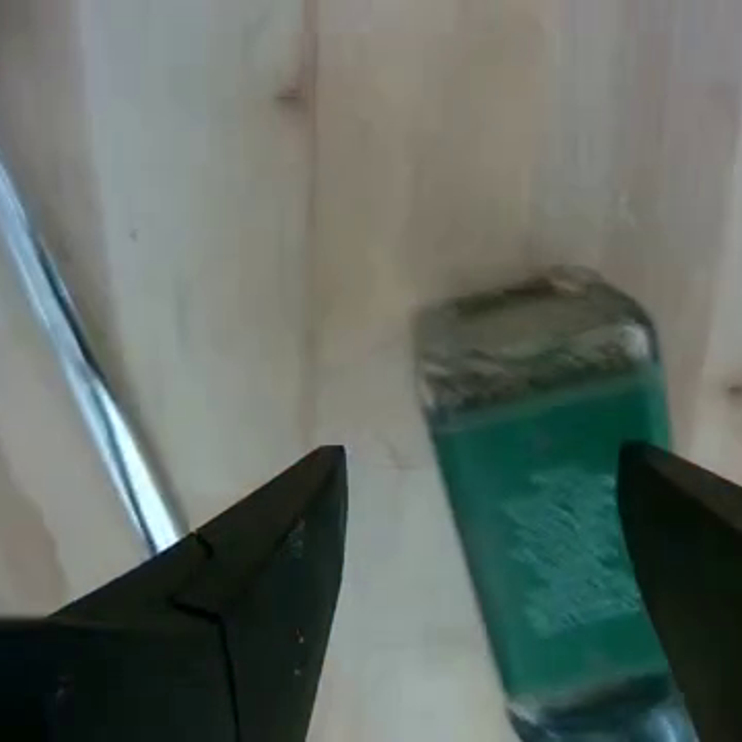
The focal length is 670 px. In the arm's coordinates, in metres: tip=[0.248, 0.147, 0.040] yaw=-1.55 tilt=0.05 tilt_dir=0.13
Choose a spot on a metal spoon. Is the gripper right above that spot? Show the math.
Metal spoon: at (69, 353)
Going straight down, the gripper lands at: (493, 453)
Offset right in the image ≈ -0.094 m
Offset up in the image ≈ 0.007 m
Image right, in the arm's axes = (cos(yaw), sin(yaw)) = (cos(-1.55), sin(-1.55)) = (0.021, -1.000)
Image up, in the arm's axes = (-sin(yaw), cos(yaw)) = (1.000, 0.021)
Move = offset right × image right + offset up × image up = -0.094 × (0.021, -1.000) + 0.007 × (1.000, 0.021) = (0.005, 0.094) m
New position = tip + move = (0.248, 0.147) + (0.005, 0.094) = (0.253, 0.241) m
Length of the move = √(0.005² + 0.094²) = 0.094 m
Lined up (within 0.02 m)? 0.094 ≥ 0.02, so no
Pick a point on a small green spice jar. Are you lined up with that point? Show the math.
Small green spice jar: at (559, 495)
Going straight down, the gripper lands at: (493, 453)
Offset right in the image ≈ 0.012 m
Offset up in the image ≈ -0.008 m
Image right, in the arm's axes = (cos(yaw), sin(yaw)) = (cos(-1.55), sin(-1.55)) = (0.021, -1.000)
Image up, in the arm's axes = (-sin(yaw), cos(yaw)) = (1.000, 0.021)
Move = offset right × image right + offset up × image up = 0.012 × (0.021, -1.000) + (-0.008) × (1.000, 0.021) = (-0.008, -0.012) m
New position = tip + move = (0.248, 0.147) + (-0.008, -0.012) = (0.240, 0.135) m
Length of the move = √((-0.008)² + (-0.012)²) = 0.014 m
Lined up (within 0.02 m)? 0.014 < 0.02, so yes
